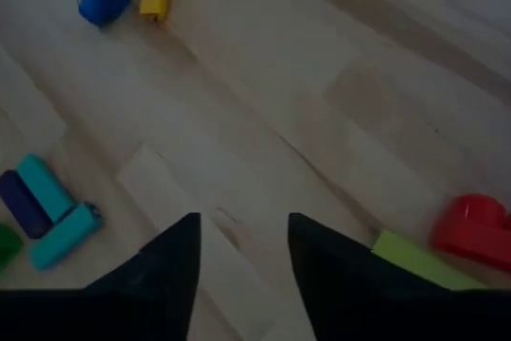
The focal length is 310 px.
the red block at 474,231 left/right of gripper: right
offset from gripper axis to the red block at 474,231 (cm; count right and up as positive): (14.7, -4.4)
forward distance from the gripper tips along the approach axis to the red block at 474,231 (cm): 6.6
